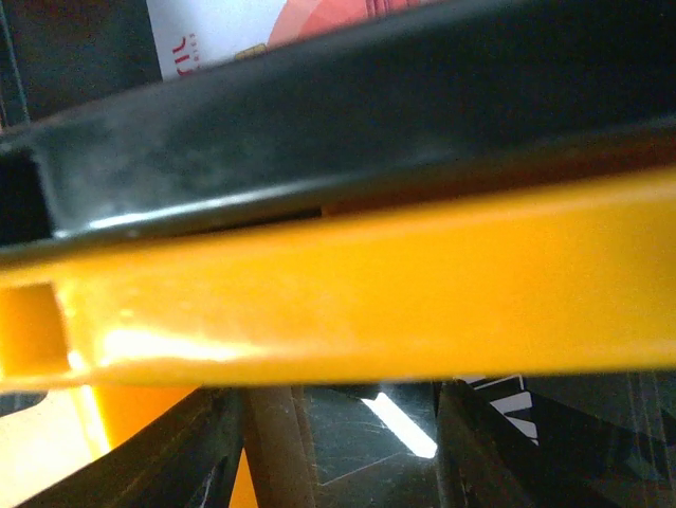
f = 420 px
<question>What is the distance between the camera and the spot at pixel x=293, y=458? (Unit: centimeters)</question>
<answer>11.9 centimeters.</answer>
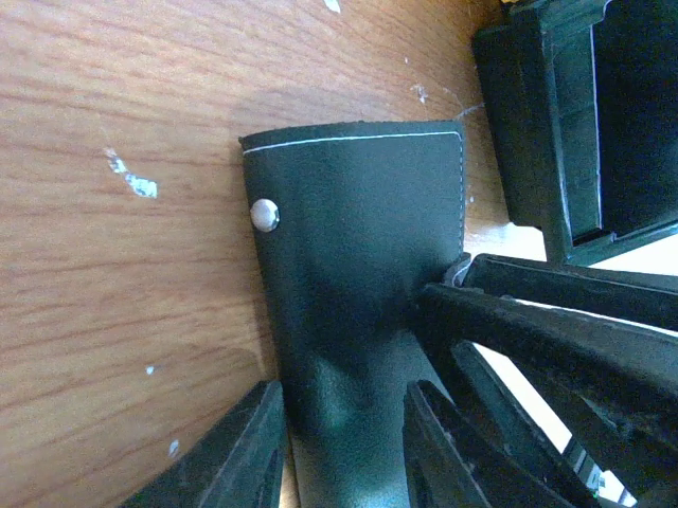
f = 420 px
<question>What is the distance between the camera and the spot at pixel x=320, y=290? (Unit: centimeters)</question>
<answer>9.1 centimeters.</answer>
